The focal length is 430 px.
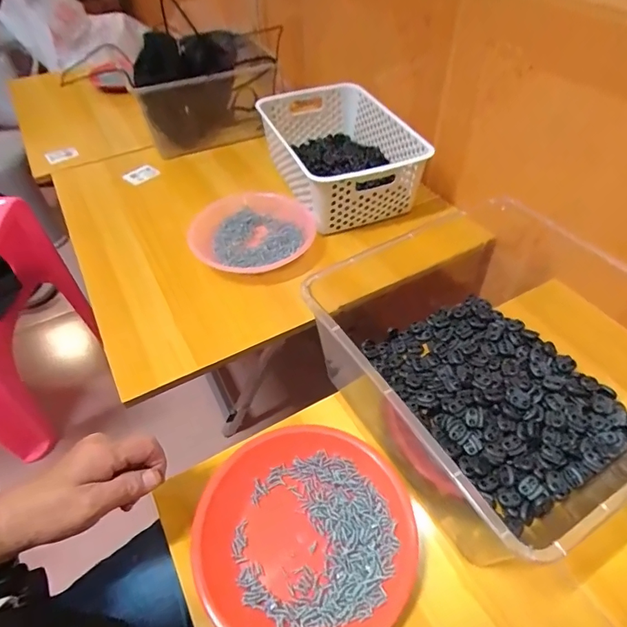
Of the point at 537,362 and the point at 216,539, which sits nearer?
the point at 216,539

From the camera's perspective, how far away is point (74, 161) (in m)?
0.903

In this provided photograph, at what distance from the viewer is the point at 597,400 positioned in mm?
475

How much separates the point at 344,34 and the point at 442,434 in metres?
1.031

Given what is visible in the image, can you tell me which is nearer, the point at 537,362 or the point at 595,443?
the point at 595,443

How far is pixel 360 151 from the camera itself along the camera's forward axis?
0.822 meters

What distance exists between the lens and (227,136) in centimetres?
97.5

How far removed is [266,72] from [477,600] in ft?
3.130

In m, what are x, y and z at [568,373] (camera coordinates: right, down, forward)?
(0.293, 0.068, 0.499)

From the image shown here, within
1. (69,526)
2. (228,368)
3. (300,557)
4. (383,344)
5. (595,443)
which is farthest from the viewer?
(228,368)

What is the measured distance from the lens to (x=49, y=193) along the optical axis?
1380 millimetres

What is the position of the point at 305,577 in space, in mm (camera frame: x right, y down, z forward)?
(-7, 234, 384)

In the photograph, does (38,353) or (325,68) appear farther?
(38,353)

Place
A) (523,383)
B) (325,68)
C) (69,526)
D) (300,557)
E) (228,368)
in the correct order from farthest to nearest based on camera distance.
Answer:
(325,68) > (228,368) > (523,383) > (300,557) > (69,526)

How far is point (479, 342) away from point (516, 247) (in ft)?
0.729

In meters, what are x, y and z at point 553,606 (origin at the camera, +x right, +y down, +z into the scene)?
(0.202, 0.247, 0.367)

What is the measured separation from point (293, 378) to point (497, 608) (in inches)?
24.12

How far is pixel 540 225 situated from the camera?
2.106 feet

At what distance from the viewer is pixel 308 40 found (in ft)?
3.319

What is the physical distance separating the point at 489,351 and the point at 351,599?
0.314 meters

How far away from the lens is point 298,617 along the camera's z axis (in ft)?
1.188

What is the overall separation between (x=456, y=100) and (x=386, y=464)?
0.529 meters

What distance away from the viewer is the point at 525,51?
0.550 m
